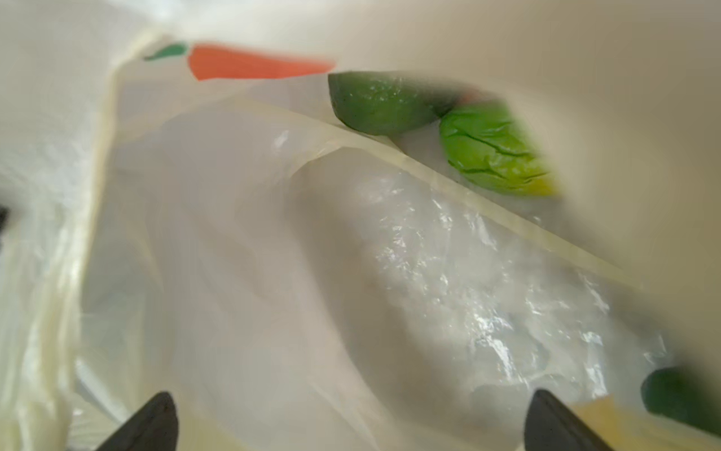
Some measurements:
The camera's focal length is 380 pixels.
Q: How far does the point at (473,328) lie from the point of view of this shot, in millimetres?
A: Around 212mm.
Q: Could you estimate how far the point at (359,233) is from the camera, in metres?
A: Around 0.245m.
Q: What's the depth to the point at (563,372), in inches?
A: Around 7.6in.
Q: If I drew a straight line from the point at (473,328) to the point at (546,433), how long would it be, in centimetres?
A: Around 12.4cm.
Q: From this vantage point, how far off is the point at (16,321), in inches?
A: Around 3.6in.
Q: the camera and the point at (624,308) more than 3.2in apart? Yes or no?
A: Yes.
